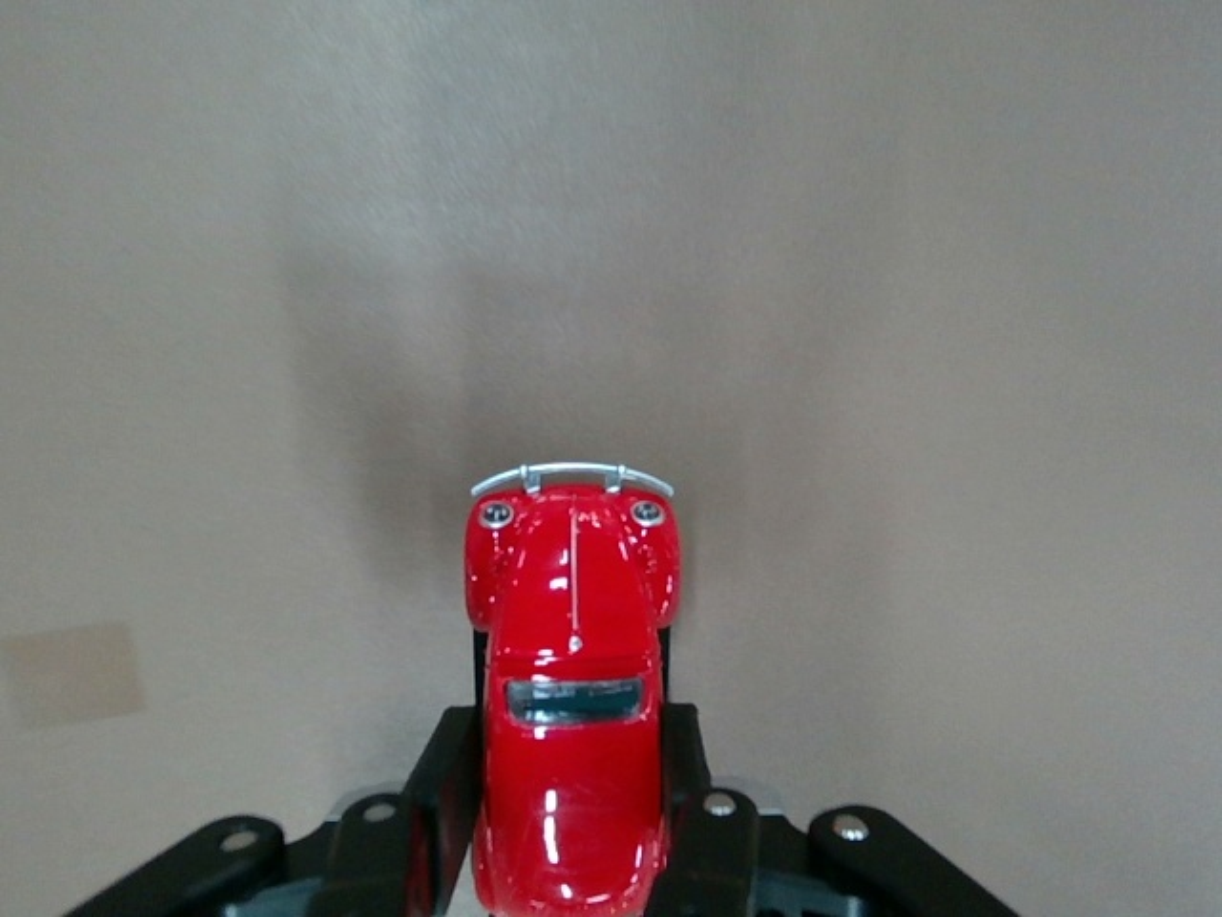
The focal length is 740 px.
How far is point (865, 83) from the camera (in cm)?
17.0
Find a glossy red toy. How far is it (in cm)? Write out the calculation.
Position in the image: (569, 562)
Endpoints: (485, 689), (663, 689)
Span in pixels = 663 - 485 = 178 px
Actual span ~ 3.3 cm
Distance from the camera = focal length * actual span / span in pixels = 740 * 3.3 / 178 = 13.7 cm
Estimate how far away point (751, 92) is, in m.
0.168
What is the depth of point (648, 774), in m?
0.135
